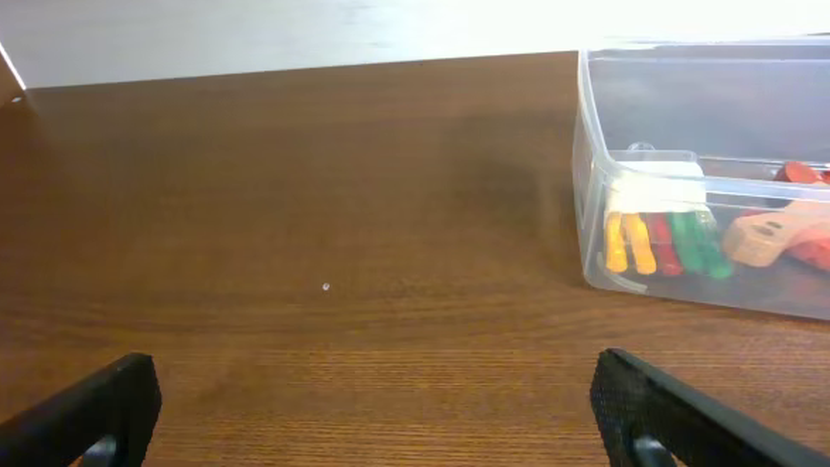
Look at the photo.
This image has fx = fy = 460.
Next target the container @ 702,54: what gripper-frame move gets the fingertips there? Reply in plain English.
=> About 0.24 metres to the right, 0.03 metres up and 0.28 metres forward.
